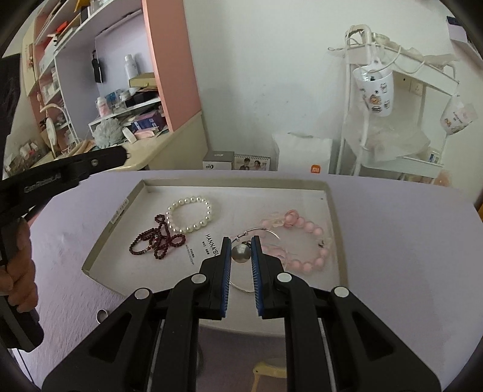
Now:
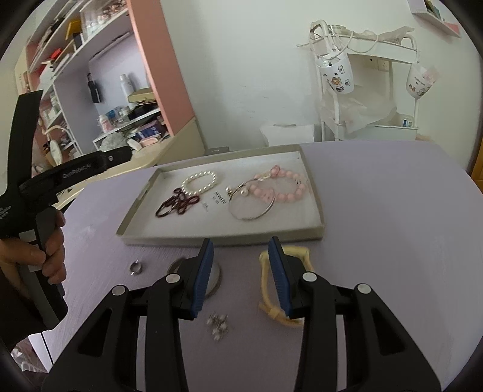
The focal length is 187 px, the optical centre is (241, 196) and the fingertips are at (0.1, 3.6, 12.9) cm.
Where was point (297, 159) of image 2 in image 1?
[320, 200]
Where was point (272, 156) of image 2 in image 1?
[289, 191]
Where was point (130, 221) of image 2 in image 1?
[99, 252]
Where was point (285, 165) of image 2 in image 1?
[305, 210]
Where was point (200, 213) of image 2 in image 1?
[183, 265]
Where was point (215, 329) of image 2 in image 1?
out of view
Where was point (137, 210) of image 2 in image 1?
[108, 238]
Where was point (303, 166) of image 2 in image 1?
[328, 216]
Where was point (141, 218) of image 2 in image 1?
[112, 249]
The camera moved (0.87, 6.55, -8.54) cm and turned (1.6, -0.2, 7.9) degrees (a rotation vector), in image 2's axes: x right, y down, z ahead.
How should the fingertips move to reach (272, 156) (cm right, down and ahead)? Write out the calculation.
Match in image 1: (289, 191)
Lens distortion: small
With the camera's turn undone = (289, 191) rotated by (-1.6, 0.2, -7.9) degrees = (289, 190)
Parallax in y = 190 − 156 = 34 px
Pixels from centre = 190 − 196 = -6 px
Depth = (focal length × move down − pixels from centre × move ahead) / parallax = (187 × 6.55 − (-6) × (-8.54)) / 34 = (1224.85 − 51.24) / 34 = 1173.61 / 34 = 34.5 cm
Right of the camera ≈ 6.0 cm
Down from the camera ≈ -7.5 cm
From the fingertips = (right, down, depth) − fingertips = (6.0, -7.5, 34.5) − (0.1, 3.6, 12.9) = (5.9, -11.1, 21.6) cm
Between the fingers? no
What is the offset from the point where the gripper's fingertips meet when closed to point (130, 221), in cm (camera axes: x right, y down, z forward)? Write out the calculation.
Match in image 1: (99, 252)
Lens distortion: too large to triangulate
Depth by eye ≈ 28.1 cm
Right of the camera ≈ -19.2 cm
Down from the camera ≈ 4.4 cm
From the fingertips = (right, down, depth) − fingertips = (-19.2, 4.4, 28.1) − (0.1, 3.6, 12.9) = (-19.3, 0.8, 15.2) cm
Between the fingers? no
